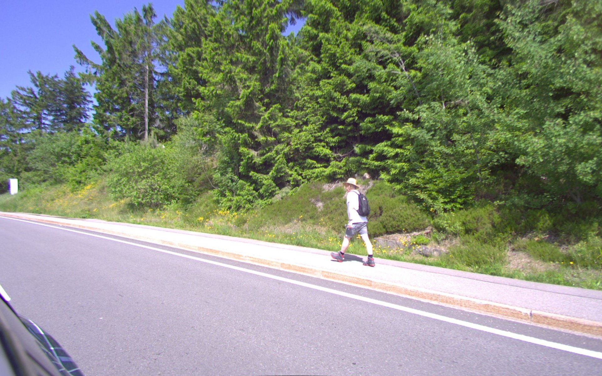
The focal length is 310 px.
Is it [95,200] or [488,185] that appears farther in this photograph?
[95,200]

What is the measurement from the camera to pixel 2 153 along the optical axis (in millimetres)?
51818

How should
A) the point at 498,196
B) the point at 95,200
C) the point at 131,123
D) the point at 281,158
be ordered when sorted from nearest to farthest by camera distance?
1. the point at 498,196
2. the point at 281,158
3. the point at 95,200
4. the point at 131,123

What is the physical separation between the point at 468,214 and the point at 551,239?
64.0 inches

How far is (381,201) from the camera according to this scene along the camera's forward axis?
9.62 metres

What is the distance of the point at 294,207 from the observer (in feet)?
40.3

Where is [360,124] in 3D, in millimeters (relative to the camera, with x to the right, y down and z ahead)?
(2871, -2726, 14078)

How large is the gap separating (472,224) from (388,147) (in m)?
4.49

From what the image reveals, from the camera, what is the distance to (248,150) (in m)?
14.3

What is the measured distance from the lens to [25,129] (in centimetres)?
5426

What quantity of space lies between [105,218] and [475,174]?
19764 millimetres

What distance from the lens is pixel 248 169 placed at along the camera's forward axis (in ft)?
48.7

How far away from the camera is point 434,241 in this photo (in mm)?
7723

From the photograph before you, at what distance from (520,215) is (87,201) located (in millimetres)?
28026

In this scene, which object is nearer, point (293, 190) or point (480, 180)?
point (480, 180)

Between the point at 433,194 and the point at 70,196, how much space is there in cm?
3007

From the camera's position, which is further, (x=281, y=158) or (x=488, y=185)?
(x=281, y=158)

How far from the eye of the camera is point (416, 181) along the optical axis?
412 inches

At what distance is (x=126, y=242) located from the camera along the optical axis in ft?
33.2

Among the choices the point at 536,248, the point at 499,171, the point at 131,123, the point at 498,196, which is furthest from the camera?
the point at 131,123

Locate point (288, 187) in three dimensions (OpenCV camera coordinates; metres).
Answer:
(-0.34, 0.01, 14.18)

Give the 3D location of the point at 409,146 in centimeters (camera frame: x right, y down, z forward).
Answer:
(356, -125, 986)

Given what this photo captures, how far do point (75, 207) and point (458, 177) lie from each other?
2742cm
